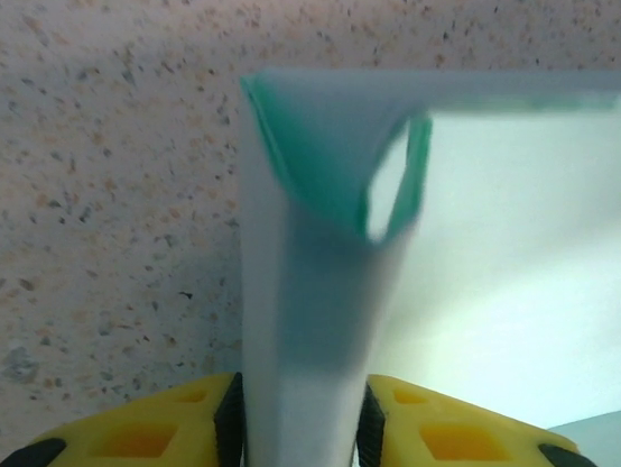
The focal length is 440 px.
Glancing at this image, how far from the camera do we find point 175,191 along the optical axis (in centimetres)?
11.8

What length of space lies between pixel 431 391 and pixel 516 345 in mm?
57

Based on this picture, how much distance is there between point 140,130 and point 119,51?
2.4cm

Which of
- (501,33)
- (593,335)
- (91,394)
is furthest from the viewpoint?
(501,33)

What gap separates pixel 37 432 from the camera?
10.2 cm

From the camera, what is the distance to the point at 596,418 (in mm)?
143

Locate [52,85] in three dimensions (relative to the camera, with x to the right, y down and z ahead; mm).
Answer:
(-69, -40, 114)

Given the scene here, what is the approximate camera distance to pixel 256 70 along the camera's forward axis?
0.128 metres

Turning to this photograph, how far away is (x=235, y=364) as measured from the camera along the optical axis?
0.115m

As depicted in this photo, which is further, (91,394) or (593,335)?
(593,335)

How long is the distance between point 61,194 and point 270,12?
81 millimetres

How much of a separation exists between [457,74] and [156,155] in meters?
0.098

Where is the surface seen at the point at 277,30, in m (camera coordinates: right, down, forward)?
(-0.010, -0.061, 0.132)

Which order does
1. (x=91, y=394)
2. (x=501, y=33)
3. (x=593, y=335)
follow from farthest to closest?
(x=501, y=33)
(x=593, y=335)
(x=91, y=394)

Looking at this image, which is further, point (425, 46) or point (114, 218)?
point (425, 46)

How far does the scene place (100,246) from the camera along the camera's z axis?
4.38 inches

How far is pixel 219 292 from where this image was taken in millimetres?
117

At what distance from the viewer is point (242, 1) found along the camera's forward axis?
131mm

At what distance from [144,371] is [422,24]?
5.32 inches

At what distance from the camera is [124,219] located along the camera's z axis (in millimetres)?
114

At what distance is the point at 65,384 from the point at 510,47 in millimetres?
171

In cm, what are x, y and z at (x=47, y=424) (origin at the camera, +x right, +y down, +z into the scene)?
(-6.4, 4.7, 10.2)
